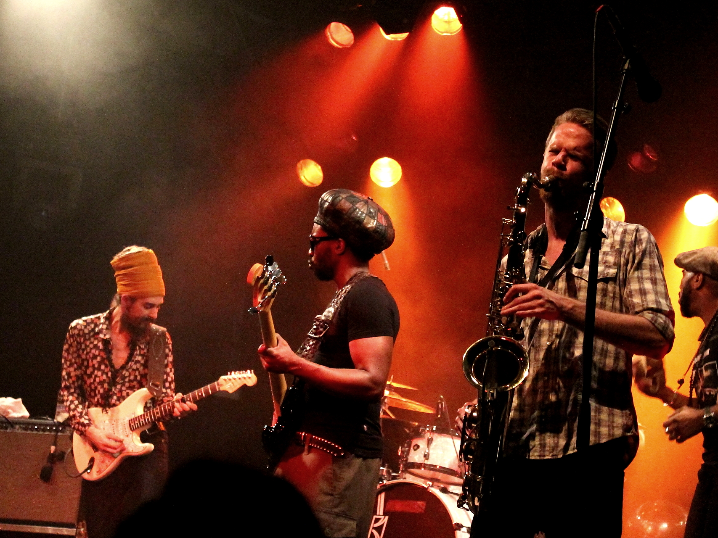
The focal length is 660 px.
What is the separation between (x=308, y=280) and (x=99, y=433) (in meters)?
3.49

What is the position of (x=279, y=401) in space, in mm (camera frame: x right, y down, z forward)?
(-395, 661, 3285)

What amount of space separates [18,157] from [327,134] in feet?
12.0

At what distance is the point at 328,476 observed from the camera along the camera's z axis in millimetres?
2709

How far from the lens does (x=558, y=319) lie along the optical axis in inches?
90.6

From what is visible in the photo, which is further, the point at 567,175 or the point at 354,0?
the point at 354,0

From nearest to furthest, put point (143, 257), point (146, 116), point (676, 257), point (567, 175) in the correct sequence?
point (567, 175) < point (676, 257) < point (143, 257) < point (146, 116)

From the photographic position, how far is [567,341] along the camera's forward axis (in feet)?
8.20

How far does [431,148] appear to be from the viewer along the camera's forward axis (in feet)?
26.0

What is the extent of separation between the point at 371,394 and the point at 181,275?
593 centimetres

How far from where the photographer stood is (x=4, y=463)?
20.6ft

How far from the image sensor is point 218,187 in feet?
27.1

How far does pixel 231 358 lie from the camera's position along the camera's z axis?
825 cm

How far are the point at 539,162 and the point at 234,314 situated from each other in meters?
4.15

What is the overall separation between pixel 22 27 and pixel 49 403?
4.23m

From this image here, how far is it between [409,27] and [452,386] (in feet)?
13.6

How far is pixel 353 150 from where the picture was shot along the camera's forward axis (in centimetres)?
806

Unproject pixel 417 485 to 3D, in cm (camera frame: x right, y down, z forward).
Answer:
(45, 165, 501)

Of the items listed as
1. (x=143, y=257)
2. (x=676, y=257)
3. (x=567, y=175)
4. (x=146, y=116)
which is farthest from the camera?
(x=146, y=116)

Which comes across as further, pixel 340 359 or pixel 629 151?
pixel 629 151

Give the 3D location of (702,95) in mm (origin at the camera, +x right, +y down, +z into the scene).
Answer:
(3425, -1729, 6558)

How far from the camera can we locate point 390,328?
2.93 meters

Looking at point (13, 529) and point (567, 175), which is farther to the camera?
point (13, 529)
